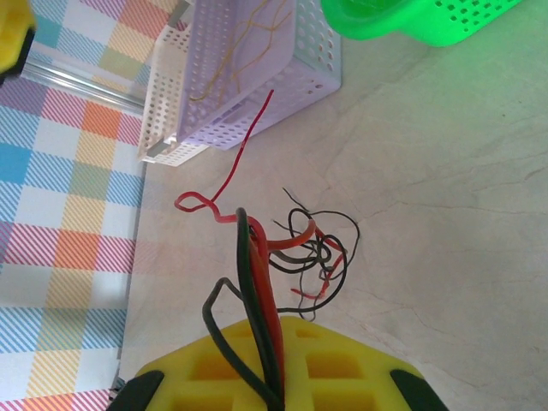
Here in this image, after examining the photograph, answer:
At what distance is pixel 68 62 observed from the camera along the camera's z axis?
2.647 ft

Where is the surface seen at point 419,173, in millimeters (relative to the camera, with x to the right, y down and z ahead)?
(122, -27, 275)

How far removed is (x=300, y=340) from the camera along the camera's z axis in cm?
7.5

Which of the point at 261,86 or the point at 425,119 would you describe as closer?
the point at 425,119

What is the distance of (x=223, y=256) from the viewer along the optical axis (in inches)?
19.28

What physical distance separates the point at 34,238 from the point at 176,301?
1.319 feet

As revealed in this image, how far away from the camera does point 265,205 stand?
17.04 inches

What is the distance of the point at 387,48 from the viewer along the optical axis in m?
0.33

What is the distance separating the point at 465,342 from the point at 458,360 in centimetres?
1.3

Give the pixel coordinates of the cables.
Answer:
[309,246]

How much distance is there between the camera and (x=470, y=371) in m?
0.22

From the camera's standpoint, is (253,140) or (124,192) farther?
(124,192)

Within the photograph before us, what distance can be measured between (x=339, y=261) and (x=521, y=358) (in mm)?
153

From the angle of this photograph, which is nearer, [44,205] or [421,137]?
[421,137]

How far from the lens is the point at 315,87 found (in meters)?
0.36

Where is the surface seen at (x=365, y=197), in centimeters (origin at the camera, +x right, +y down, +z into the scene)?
(8.8, -0.9, 31.2)

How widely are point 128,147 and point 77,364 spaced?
545 mm

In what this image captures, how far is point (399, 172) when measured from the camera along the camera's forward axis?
11.40 inches
